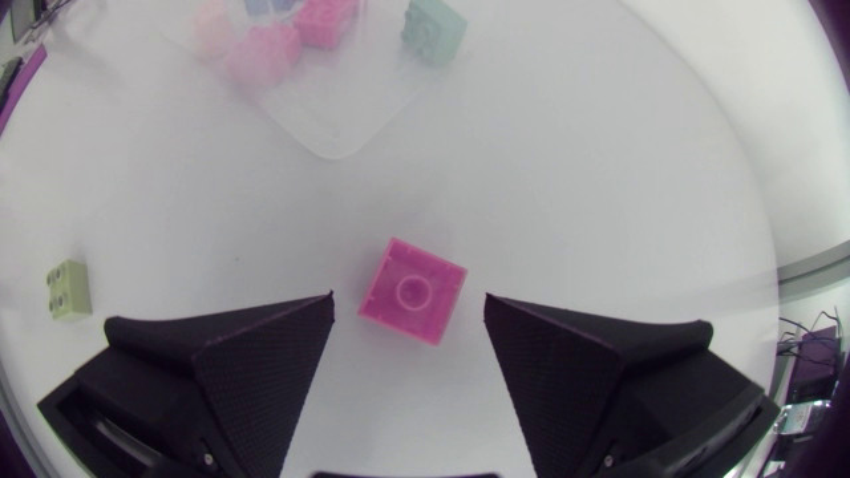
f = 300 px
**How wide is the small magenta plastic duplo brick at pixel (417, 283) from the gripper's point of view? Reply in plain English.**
Something like 3.1 cm.

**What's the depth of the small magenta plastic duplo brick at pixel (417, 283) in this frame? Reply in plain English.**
It's about 10.8 cm away.

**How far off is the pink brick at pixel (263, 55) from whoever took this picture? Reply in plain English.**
Depth: 12.8 cm.

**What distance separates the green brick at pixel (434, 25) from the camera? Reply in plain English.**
13.7 cm, roughly.

